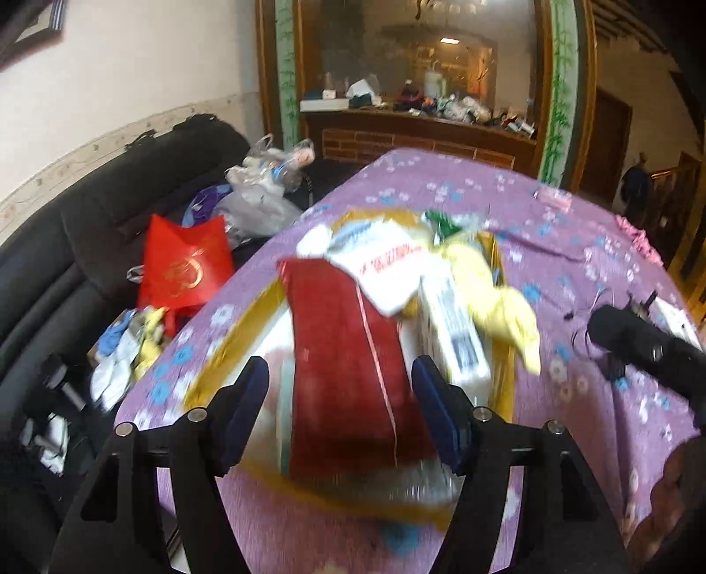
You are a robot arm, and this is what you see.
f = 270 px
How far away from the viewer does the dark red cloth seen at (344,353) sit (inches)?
It's 5.2 inches away.

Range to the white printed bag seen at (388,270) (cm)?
17.1 centimetres, roughly.

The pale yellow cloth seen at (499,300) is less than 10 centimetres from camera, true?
no

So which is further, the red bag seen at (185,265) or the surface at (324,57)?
The surface at (324,57) is more distant.

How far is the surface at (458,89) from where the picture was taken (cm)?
94.5 centimetres, roughly.

